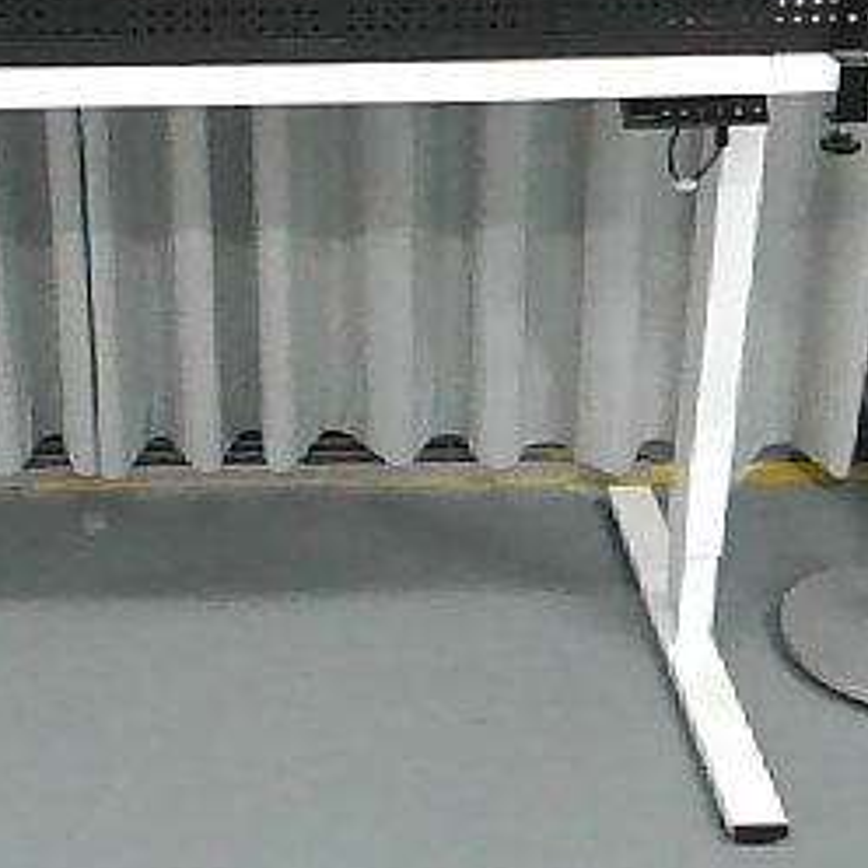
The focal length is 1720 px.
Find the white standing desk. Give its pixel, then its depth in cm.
(691, 551), 204.4 cm
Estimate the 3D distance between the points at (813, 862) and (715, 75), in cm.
88.5
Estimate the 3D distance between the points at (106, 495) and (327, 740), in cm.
62.3
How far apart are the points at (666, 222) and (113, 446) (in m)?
0.817
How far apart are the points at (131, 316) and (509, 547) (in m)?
0.610
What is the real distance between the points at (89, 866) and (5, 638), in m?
0.438
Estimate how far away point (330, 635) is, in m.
2.154
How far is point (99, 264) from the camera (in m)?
2.283
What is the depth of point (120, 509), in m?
2.433
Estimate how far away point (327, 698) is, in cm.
202.4
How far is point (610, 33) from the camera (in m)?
1.497
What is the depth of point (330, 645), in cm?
214.6
